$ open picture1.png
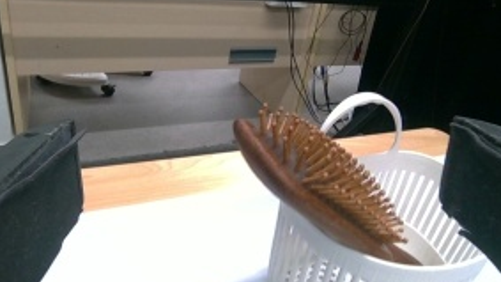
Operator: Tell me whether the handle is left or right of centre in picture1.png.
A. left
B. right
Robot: B. right
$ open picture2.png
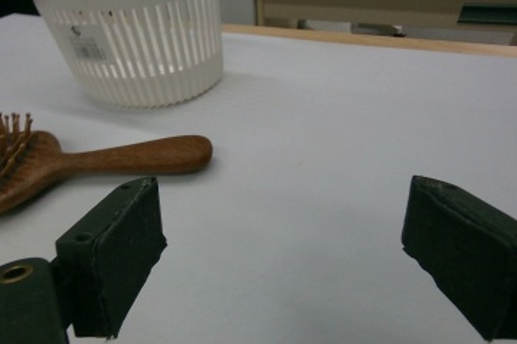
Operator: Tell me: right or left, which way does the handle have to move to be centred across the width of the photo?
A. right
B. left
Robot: A. right
